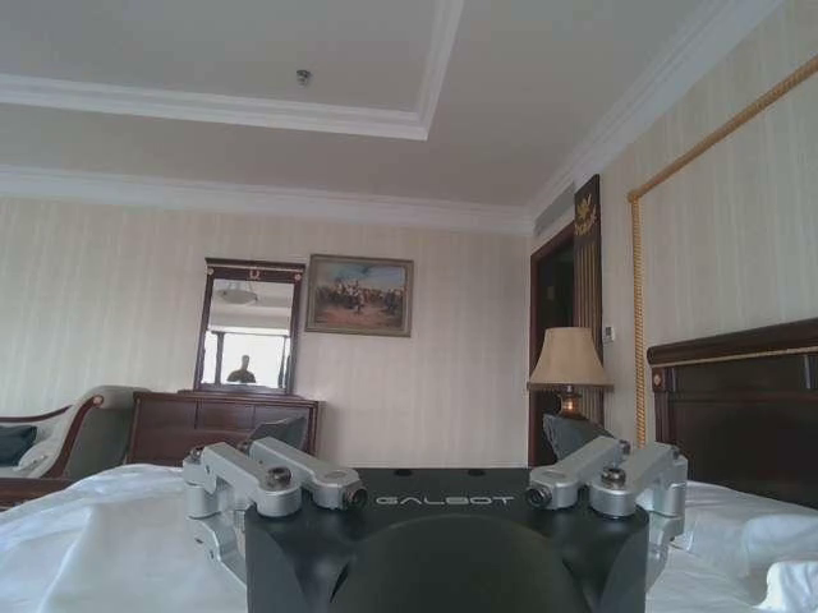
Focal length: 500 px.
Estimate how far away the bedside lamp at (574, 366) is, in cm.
257.4
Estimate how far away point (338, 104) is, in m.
2.962
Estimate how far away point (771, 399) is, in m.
1.524
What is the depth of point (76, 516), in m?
1.068
